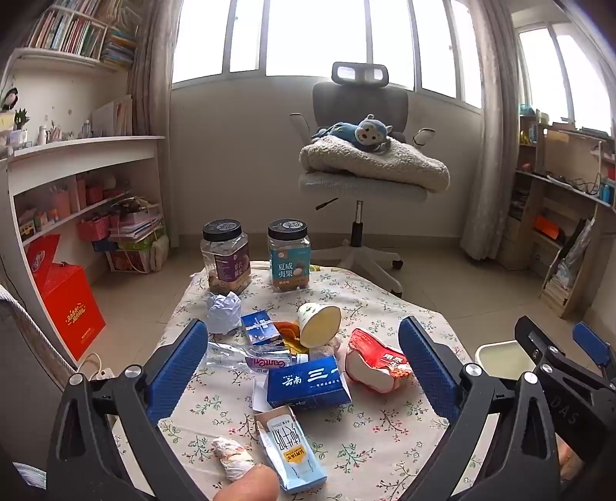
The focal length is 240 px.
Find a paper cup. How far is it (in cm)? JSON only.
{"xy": [319, 320], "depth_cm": 37.8}
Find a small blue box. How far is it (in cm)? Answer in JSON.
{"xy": [311, 385], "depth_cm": 27.9}
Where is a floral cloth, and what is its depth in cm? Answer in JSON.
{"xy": [370, 444], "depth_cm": 23.6}
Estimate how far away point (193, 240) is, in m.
1.428
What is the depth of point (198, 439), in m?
0.229
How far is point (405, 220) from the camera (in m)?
1.474
